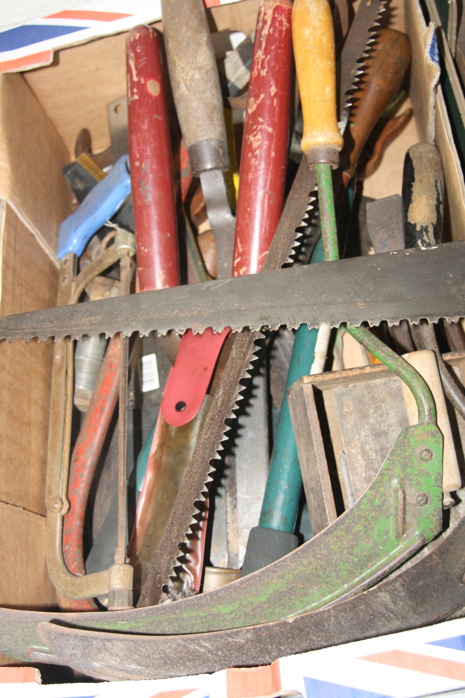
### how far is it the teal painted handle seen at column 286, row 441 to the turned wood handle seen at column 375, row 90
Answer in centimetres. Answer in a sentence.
The straight-line distance between the teal painted handle seen at column 286, row 441 and the turned wood handle seen at column 375, row 90 is 27.2 cm.

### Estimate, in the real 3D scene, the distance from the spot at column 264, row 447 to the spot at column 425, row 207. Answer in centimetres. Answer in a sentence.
The 3D distance between the spot at column 264, row 447 and the spot at column 425, row 207 comes to 20.7 cm.

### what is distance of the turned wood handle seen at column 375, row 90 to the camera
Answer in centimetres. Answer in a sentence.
From the viewpoint of this photo, the turned wood handle seen at column 375, row 90 is 59.5 cm away.

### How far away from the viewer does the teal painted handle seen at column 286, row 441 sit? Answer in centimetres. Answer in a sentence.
The estimated depth of the teal painted handle seen at column 286, row 441 from the camera is 55.3 cm.

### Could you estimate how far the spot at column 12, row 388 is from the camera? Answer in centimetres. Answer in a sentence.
Relative to the camera, the spot at column 12, row 388 sits at a depth of 56.3 cm.

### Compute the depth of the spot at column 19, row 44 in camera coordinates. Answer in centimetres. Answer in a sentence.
The spot at column 19, row 44 sits 60.5 cm from the camera.

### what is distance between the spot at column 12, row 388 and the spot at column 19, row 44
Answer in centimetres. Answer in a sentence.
Measured point to point, the spot at column 12, row 388 and the spot at column 19, row 44 are 26.5 cm apart.

